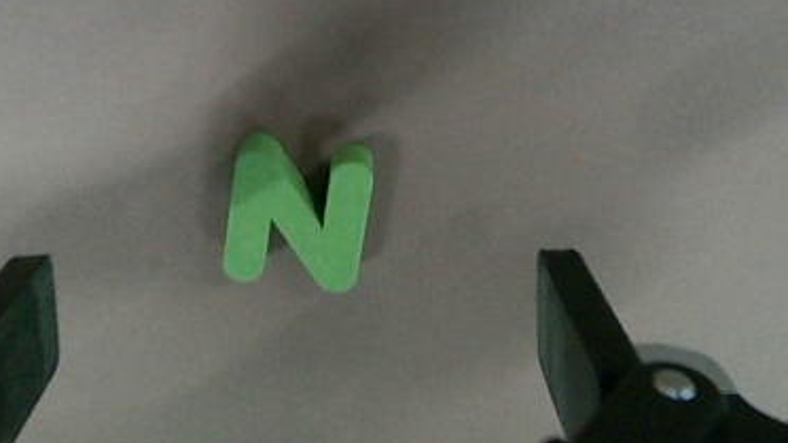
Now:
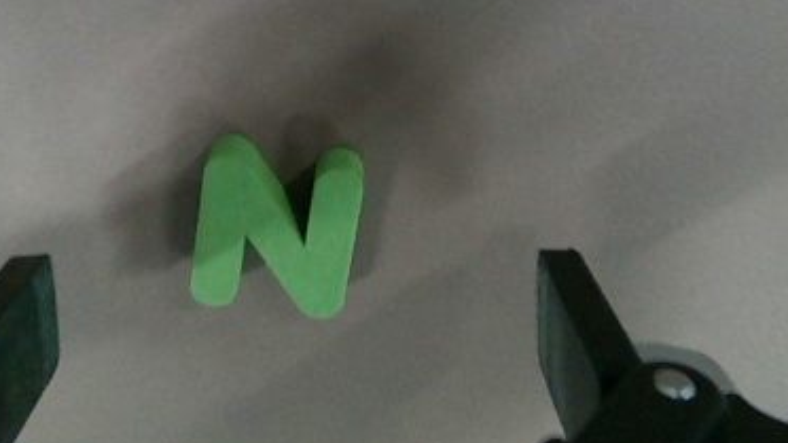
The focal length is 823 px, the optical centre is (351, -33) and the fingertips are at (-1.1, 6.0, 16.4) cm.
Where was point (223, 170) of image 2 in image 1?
[251, 164]
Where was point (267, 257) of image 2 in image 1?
[290, 239]
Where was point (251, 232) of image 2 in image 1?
[275, 217]
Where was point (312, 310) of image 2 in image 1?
[328, 285]
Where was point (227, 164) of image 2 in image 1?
[255, 158]
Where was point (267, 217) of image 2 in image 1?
[290, 204]
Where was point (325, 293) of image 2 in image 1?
[340, 270]
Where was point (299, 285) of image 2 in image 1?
[318, 263]
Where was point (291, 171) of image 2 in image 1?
[310, 164]
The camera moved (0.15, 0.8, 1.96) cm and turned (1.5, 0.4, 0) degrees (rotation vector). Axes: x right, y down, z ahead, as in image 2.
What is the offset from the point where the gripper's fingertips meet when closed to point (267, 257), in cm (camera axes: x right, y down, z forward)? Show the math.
In image 1: (290, 239)
Lens distortion: small
Without the rotation = (290, 239) rotated by (-1.5, -0.4, 0) degrees = (284, 263)
Shift in x = 284 - 267 = 17 px
Pixels from centre = 284 - 351 = -67 px
Depth = (focal length * move right - pixels from centre * move ahead) / shift = (823 * 0.15 - (-67) * 1.96) / 17 = (123.45 - (-131.32)) / 17 = 254.77 / 17 = 15.0 cm
Right of the camera = (x - centre x) * depth / focal length = (267 - 351) * 15.0 / 823 = -1.5 cm
Down from the camera = (y - centre y) * depth / focal length = (257 - (-33)) * 15.0 / 823 = 5.3 cm
From the fingertips = (right, down, depth) - fingertips = (-1.5, 5.3, 15.0) - (-1.1, 6.0, 16.4) = (-0.4, -0.7, -1.4) cm
If I closed now, would that point be between the fingertips? yes
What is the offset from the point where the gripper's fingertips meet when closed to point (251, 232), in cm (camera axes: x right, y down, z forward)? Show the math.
In image 1: (275, 217)
Lens distortion: small
Without the rotation = (275, 217) rotated by (-1.5, -0.4, 0) degrees = (269, 241)
Shift in x = 269 - 251 = 18 px
Pixels from centre = 269 - 351 = -82 px
Depth = (focal length * move right - pixels from centre * move ahead) / shift = (823 * 0.15 - (-82) * 1.96) / 18 = (123.45 - (-160.72)) / 18 = 284.17 / 18 = 15.8 cm
Right of the camera = (x - centre x) * depth / focal length = (251 - 351) * 15.8 / 823 = -1.9 cm
Down from the camera = (y - centre y) * depth / focal length = (232 - (-33)) * 15.8 / 823 = 5.1 cm
From the fingertips = (right, down, depth) - fingertips = (-1.9, 5.1, 15.8) - (-1.1, 6.0, 16.4) = (-0.8, -0.9, -0.6) cm
If I closed now, would that point be between the fingertips? yes
